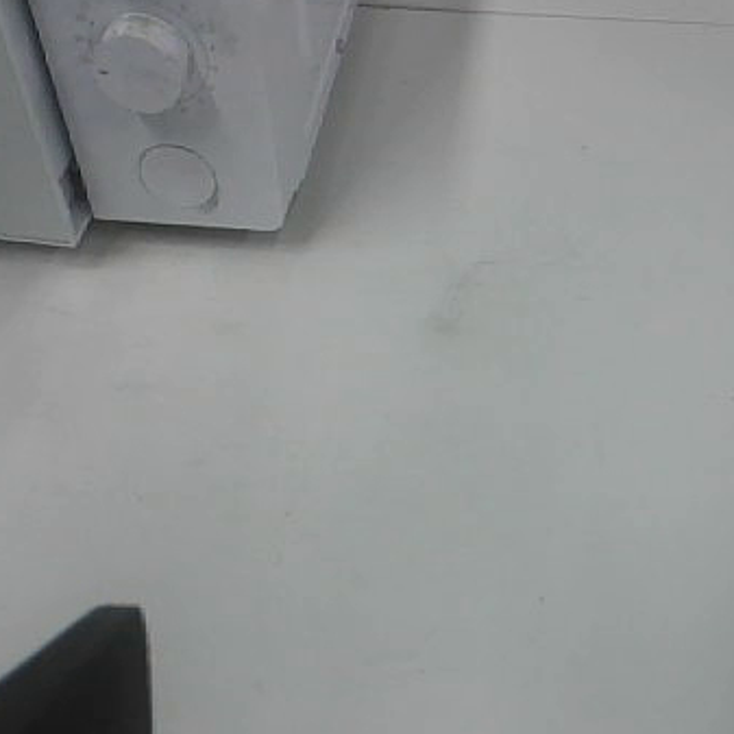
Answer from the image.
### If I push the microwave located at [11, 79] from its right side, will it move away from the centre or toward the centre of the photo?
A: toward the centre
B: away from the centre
B

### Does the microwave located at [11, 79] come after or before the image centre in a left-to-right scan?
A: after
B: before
B

